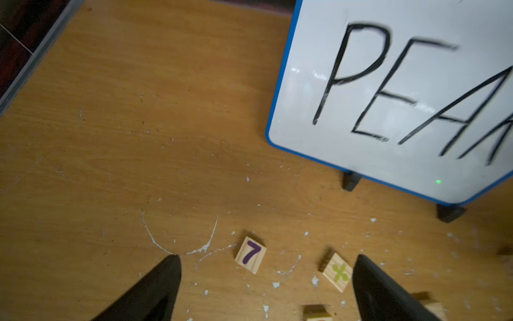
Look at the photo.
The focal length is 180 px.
the blue-framed whiteboard reading PEAR at (392, 103) ↔ the block at (252, 252) distance = 22.7 cm
the block at (252, 252) measured width = 2.9 cm
